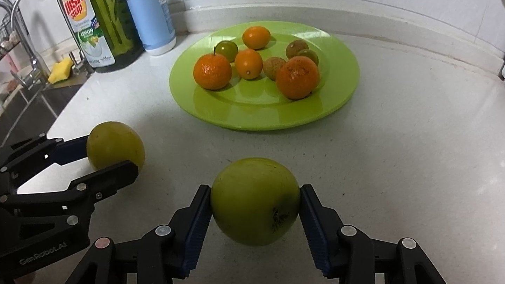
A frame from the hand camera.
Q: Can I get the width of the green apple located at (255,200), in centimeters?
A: 4.5 centimeters
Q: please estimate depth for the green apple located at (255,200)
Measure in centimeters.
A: 9.5 centimeters
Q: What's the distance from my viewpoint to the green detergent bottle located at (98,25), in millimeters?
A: 235 millimeters
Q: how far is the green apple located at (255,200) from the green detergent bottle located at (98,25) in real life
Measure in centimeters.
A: 34.0 centimeters
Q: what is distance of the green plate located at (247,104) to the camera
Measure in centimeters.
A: 20.9 centimeters
